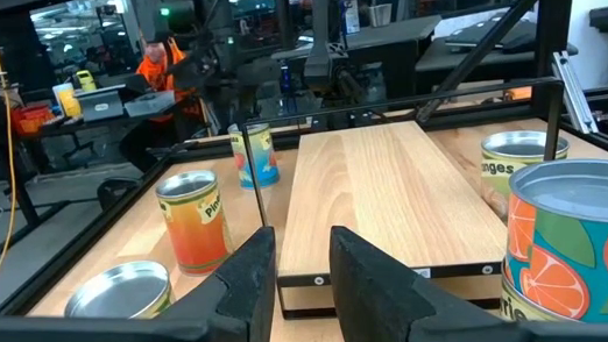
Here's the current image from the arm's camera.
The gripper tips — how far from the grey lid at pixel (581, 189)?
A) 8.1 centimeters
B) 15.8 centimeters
B

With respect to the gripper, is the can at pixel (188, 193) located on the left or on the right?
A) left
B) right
A

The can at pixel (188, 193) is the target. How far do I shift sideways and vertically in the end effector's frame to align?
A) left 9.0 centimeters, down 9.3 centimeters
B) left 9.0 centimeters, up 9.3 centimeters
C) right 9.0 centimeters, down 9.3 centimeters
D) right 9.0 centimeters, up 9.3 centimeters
A

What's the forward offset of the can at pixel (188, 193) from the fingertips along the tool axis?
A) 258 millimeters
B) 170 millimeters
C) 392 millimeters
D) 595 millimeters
A

